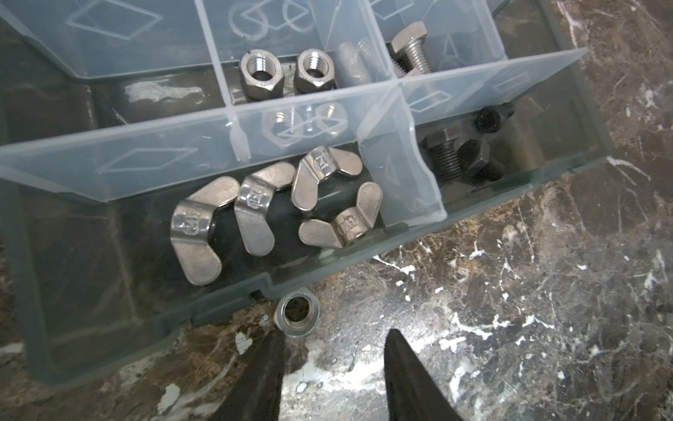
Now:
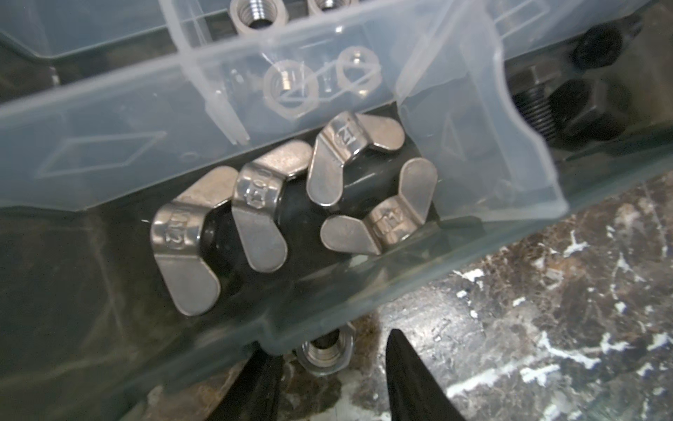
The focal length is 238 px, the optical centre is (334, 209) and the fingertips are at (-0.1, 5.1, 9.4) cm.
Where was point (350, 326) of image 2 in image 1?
[317, 301]
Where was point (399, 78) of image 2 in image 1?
[359, 127]
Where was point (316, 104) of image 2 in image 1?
[301, 138]
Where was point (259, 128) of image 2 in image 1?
[259, 151]
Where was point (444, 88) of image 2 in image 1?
[387, 138]
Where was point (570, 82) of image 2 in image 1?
[469, 141]
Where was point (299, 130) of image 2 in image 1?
[286, 155]
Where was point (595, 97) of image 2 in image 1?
[482, 153]
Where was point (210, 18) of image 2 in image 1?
[224, 64]
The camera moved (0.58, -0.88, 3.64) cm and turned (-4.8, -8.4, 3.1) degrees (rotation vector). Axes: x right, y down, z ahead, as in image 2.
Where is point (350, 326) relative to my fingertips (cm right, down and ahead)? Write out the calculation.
Same point in image 1: (317, 301)
Lens distortion: small
Without the rotation = (317, 301) rotated by (4.8, 8.4, -3.1) degrees = (356, 279)
Disparity in y = 279 - 326 = -47 px
Pixels from centre = 279 - 209 = 70 px
Depth = (focal length * move down - pixels from centre * move ahead) / disparity = (238 * (-0.88) - 70 * 3.64) / (-47) = (-209.44 - 254.8) / (-47) = -464.24 / (-47) = 9.9 cm
Right of the camera ≈ 0.6 cm
Down from the camera ≈ 4.5 cm
Offset = (right, down, depth) - fingertips = (0.6, 4.5, 9.9) - (-0.1, 5.1, 9.4) = (0.7, -0.6, 0.5) cm
If I closed now, would that point be between the fingertips? maybe
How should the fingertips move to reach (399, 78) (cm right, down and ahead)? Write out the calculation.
Same point in image 1: (359, 127)
Lens distortion: small
Without the rotation = (359, 127) rotated by (4.8, 8.4, -3.1) degrees = (391, 99)
Disparity in y = 99 - 78 = 21 px
Pixels from centre = 99 - 209 = -110 px
Depth = (focal length * move down - pixels from centre * move ahead) / disparity = (238 * (-0.88) - (-110) * 3.64) / 21 = (-209.44 - (-400.4)) / 21 = 190.96 / 21 = 9.1 cm
Right of the camera ≈ 2.5 cm
Down from the camera ≈ -4.7 cm
Offset = (right, down, depth) - fingertips = (2.5, -4.7, 9.1) - (-0.1, 5.1, 9.4) = (2.6, -9.8, -0.3) cm
If I closed now, would that point be between the fingertips? no
